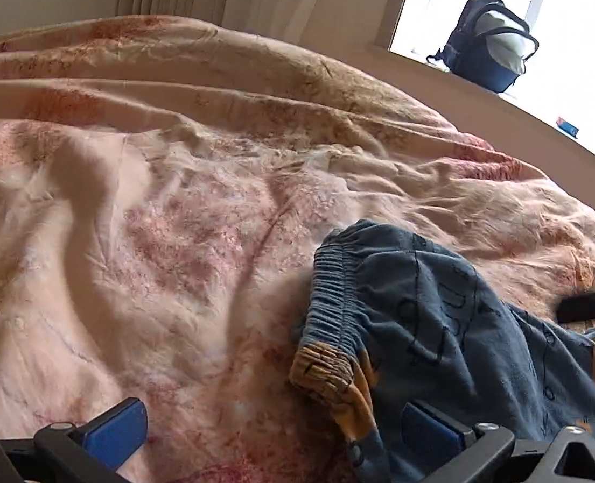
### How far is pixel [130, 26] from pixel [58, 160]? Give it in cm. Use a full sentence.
From pixel [130, 26] to pixel [58, 160] it is 32 centimeters.

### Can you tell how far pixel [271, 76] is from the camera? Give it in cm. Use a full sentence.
From the viewpoint of this photo, pixel [271, 76] is 44 centimeters away.

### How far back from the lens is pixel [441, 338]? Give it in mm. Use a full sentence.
Pixel [441, 338] has a depth from the camera of 164 millimeters.

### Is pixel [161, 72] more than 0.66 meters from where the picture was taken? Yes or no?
no

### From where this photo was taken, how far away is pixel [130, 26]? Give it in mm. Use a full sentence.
From the viewpoint of this photo, pixel [130, 26] is 456 millimeters away.

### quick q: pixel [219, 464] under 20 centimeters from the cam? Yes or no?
yes

